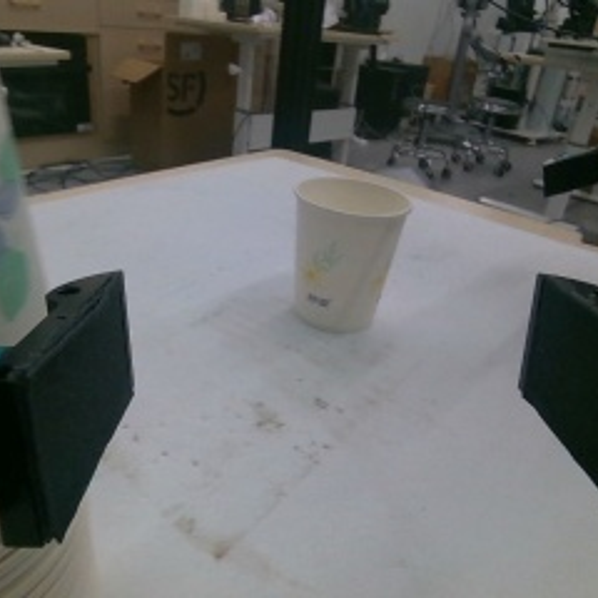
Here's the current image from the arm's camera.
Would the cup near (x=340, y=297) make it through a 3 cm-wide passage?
Nope
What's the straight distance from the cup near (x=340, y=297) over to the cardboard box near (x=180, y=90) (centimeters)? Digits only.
243.7
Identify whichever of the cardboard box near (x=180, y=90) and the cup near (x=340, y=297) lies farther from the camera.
cardboard box
